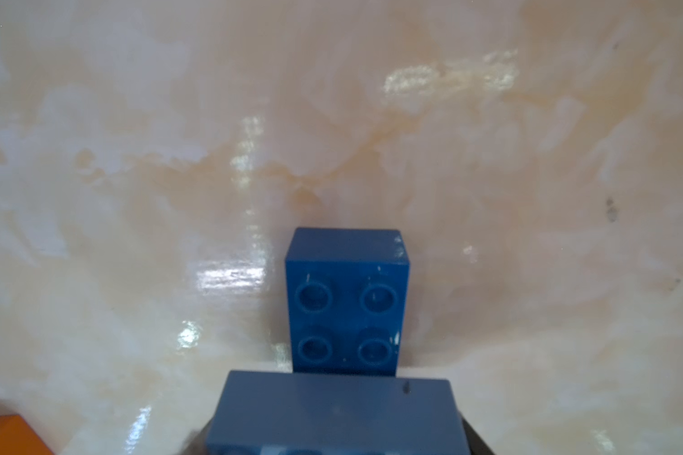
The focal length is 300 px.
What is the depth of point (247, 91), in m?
0.073
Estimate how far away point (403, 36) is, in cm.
6.7
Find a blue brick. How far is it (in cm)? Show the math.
Location: (346, 267)
Opposite edges: (344, 373), (348, 229)
Size in pixels = √((348 - 344)² + (373 - 229)²) = 144 px
Actual size ≈ 3.8 cm
Depth = focal length × actual size / size in pixels = 300 × 3.8 / 144 = 7.9 cm
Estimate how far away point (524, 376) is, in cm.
11.0
